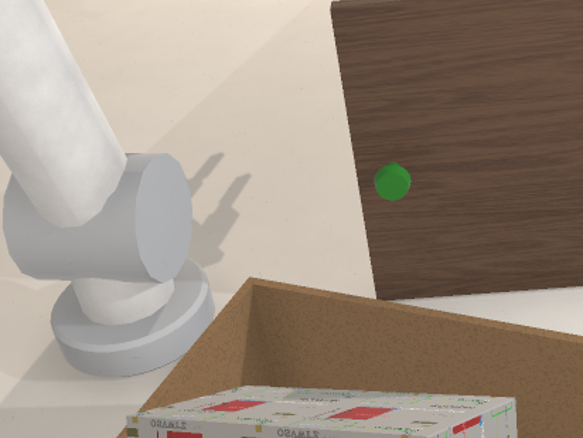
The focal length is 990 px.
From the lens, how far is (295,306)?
26.76 inches

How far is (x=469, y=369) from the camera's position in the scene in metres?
0.64

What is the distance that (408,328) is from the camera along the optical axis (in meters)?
0.64

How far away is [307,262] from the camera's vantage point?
903 millimetres

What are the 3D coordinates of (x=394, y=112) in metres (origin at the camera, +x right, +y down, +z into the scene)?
(0.076, -0.079, 0.732)

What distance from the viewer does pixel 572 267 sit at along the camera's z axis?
79.2cm

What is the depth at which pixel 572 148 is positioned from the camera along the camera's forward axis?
73.1cm

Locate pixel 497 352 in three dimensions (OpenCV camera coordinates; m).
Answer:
(0.130, 0.084, 0.614)

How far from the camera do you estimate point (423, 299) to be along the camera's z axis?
0.83 meters

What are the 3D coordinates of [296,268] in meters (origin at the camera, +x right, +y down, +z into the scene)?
(0.005, 0.045, 0.899)

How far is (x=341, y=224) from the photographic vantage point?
0.94 m

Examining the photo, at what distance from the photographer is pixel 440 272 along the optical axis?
810 millimetres
